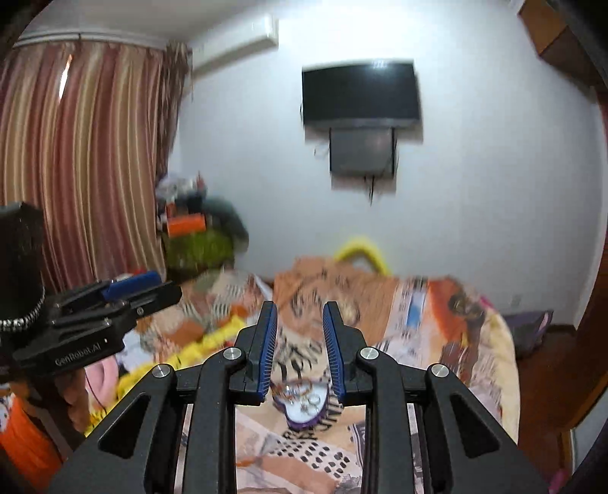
Is the yellow cloth seen at column 182, row 353 nearer the camera than the point at column 288, row 217, or is it the reverse?
A: the point at column 288, row 217
B: the yellow cloth seen at column 182, row 353
Answer: B: the yellow cloth seen at column 182, row 353
Depth reading at the point at column 388, row 320?
A: 2398 millimetres
B: 1037 millimetres
C: 1577 millimetres
D: 682 millimetres
Answer: D: 682 millimetres
How far does the camera sit from the point at column 120, row 116?
A: 1756 millimetres
B: 825 millimetres
C: 1204 millimetres
D: 566 millimetres
Answer: C: 1204 millimetres
How far back from the point at column 275, row 419 is the point at column 368, row 300 along the optical axis?
A: 243 millimetres
B: 739 millimetres
C: 424 millimetres
Answer: C: 424 millimetres
Report the depth value at the point at column 366, row 147.
A: 1232 millimetres
B: 740 millimetres
Answer: A: 1232 millimetres
In this picture, how far from the camera is the point at column 447, row 206?
A: 646 millimetres
B: 1182 millimetres
C: 353 millimetres
Answer: B: 1182 millimetres
